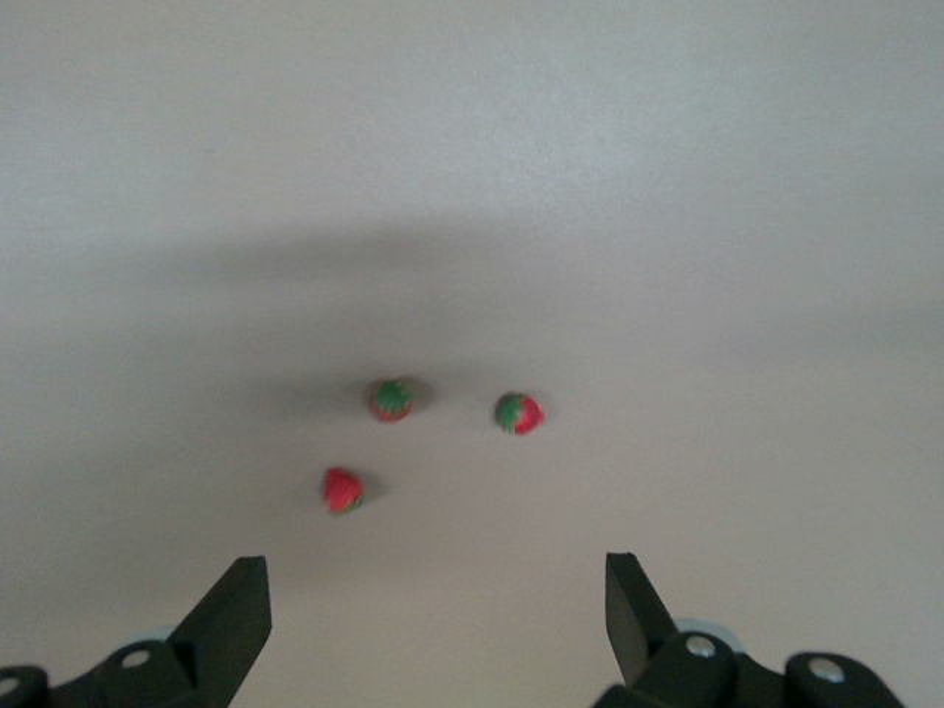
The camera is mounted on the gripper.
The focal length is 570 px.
### how far forward must the claw go to be level with the small red strawberry at (342,487)
[inches] Leave out the unit.
10.9

### Camera view: the small red strawberry at (342,487) left or right of the gripper?
left

